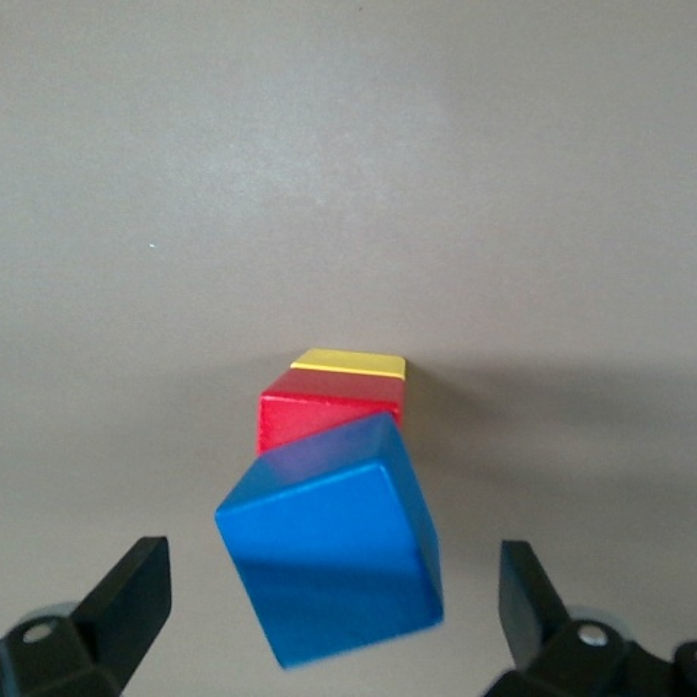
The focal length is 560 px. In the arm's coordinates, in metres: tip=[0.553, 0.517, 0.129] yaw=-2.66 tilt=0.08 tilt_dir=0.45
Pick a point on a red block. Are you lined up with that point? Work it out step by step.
Red block: at (305, 402)
Spot straight below the gripper: (341, 555)
Error right in the image: about -0.016 m
Error up in the image: about 0.039 m
Image right, in the arm's axes = (cos(yaw), sin(yaw)) = (cos(-2.66), sin(-2.66)) = (-0.886, -0.463)
Image up, in the arm's axes = (-sin(yaw), cos(yaw)) = (0.463, -0.886)
Move = error right * image right + error up * image up = -0.016 * (-0.886, -0.463) + 0.039 * (0.463, -0.886) = (0.032, -0.027) m
Target = tip + move = (0.553, 0.517) + (0.032, -0.027) = (0.585, 0.490) m
Distance to move = sqrt(0.032^2 + (-0.027)^2) = 0.042 m
Lined up (within 0.02 m)? 0.042 >= 0.02, so no
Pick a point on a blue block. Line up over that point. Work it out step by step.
Blue block: at (327, 530)
Spot straight below the gripper: (341, 555)
Error right in the image: about -0.002 m
Error up in the image: about 0.014 m
Image right, in the arm's axes = (cos(yaw), sin(yaw)) = (cos(-2.66), sin(-2.66)) = (-0.886, -0.463)
Image up, in the arm's axes = (-sin(yaw), cos(yaw)) = (0.463, -0.886)
Move = error right * image right + error up * image up = -0.002 * (-0.886, -0.463) + 0.014 * (0.463, -0.886) = (0.008, -0.011) m
Target = tip + move = (0.553, 0.517) + (0.008, -0.011) = (0.561, 0.506) m
Distance to move = sqrt(0.008^2 + (-0.011)^2) = 0.014 m
Lined up before moving (within 0.02 m)? 0.014 < 0.02, so yes
